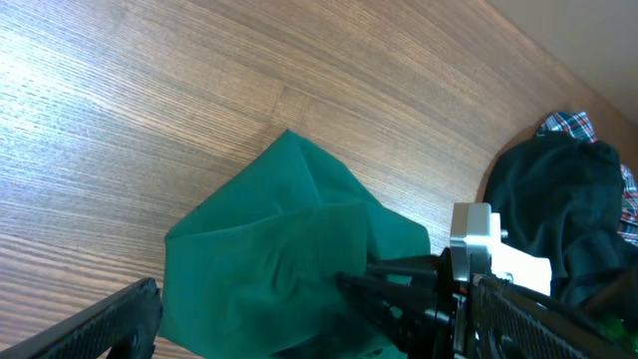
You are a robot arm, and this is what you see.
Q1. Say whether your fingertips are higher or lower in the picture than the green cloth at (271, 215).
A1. lower

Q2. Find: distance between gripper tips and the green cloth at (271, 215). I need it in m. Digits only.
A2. 0.235

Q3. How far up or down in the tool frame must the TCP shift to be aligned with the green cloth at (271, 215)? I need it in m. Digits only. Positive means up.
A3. -0.103

